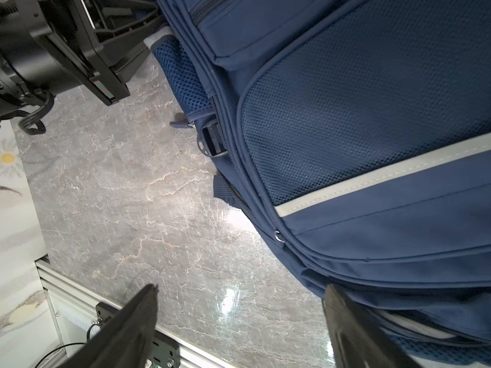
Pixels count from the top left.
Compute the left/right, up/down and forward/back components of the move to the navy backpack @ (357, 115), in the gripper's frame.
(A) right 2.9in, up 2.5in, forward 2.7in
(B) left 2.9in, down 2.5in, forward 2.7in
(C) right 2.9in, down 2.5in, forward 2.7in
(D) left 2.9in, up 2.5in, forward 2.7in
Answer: A
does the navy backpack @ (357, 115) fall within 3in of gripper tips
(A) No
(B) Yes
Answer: A
